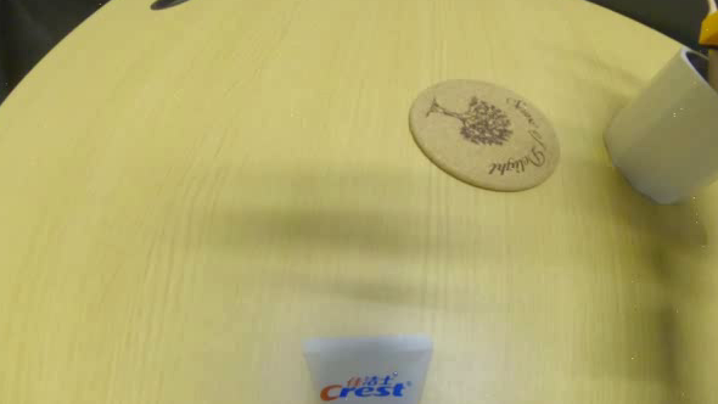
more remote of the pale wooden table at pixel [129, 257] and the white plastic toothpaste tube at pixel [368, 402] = The pale wooden table.
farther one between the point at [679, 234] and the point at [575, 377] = The point at [679, 234].
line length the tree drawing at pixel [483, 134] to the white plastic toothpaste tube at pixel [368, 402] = 17.1 centimetres.
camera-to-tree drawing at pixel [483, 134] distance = 21.3 centimetres.
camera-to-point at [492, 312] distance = 16.0 centimetres.
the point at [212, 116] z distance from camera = 21.2 centimetres.
